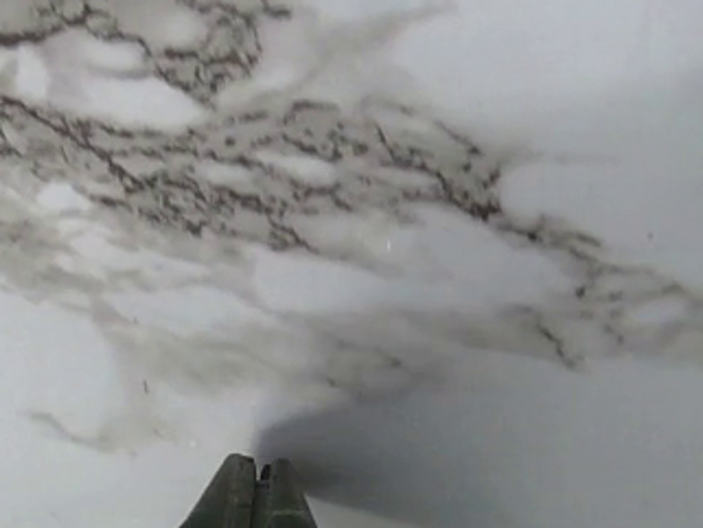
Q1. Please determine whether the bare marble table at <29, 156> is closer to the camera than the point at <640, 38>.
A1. no

